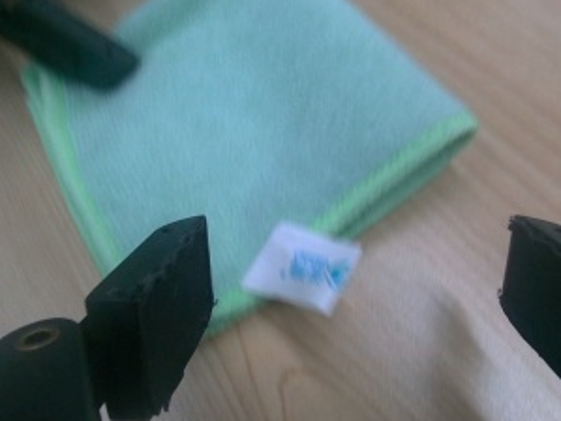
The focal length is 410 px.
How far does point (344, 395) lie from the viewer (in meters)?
0.116

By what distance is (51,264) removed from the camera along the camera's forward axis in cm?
14.9

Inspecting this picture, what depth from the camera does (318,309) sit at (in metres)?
0.128

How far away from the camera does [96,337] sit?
6.6 cm

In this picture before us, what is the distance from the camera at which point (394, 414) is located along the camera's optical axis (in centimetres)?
11.2

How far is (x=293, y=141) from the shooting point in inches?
5.74

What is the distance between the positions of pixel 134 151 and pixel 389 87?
9.6 cm

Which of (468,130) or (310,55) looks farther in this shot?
(310,55)

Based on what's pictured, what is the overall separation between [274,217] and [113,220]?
56 mm

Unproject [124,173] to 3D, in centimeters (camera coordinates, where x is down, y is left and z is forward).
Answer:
(-1.3, 5.6, 15.5)

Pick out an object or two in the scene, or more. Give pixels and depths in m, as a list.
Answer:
- small white tag [301, 267]: 0.126 m

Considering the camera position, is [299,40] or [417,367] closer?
[417,367]

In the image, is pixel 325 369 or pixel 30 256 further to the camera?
pixel 30 256

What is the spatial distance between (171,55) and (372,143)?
9.2 cm

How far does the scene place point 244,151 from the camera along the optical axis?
0.491 feet

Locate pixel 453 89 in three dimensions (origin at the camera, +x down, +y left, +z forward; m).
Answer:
(-0.049, -0.069, 0.158)

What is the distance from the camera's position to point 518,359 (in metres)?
0.112
